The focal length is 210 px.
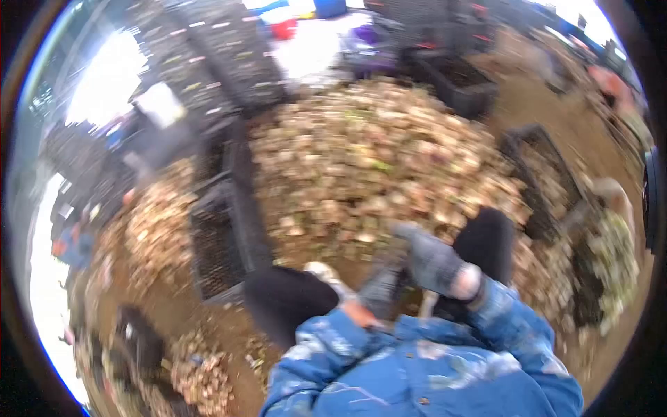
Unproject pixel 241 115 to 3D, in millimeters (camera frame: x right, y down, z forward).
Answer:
(-542, -494, 1074)

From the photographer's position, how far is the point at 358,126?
718 millimetres

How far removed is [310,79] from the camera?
1215mm

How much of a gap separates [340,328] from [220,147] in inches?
45.79

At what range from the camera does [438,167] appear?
664 millimetres

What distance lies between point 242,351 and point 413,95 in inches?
54.56

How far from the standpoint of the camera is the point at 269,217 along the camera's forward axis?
36.77 inches

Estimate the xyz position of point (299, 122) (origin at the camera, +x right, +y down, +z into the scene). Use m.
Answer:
(-0.176, -0.377, 0.971)

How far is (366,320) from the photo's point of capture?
27.6cm

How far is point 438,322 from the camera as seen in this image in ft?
1.227

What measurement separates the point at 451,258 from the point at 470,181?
502 mm

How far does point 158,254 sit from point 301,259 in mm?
1031

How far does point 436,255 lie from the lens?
275 mm

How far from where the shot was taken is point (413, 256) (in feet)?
0.957

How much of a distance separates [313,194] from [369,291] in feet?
2.029

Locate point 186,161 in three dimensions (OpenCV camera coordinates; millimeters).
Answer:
(-936, -248, 1082)

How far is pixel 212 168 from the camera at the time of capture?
1.061m
